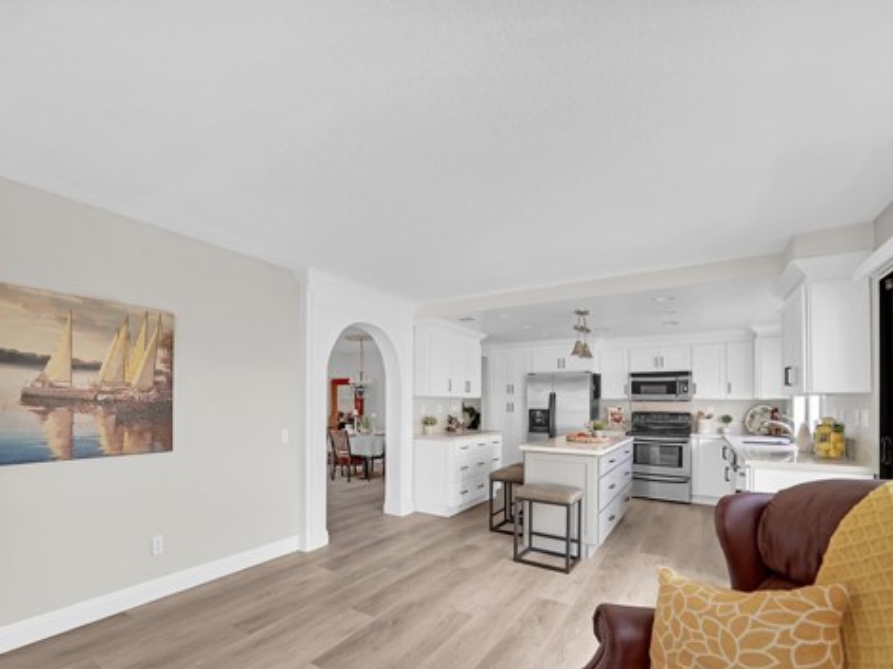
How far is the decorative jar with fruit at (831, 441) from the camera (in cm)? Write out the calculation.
Endpoints: (829, 418), (829, 460)
Physical span ≈ 32.1 cm
Span in the image = 460 − 418 = 42 px
Focal length ≈ 450 px
Depth = focal length × physical span ÷ span in the image = 450 × 32.1 ÷ 42 = 343.9 cm
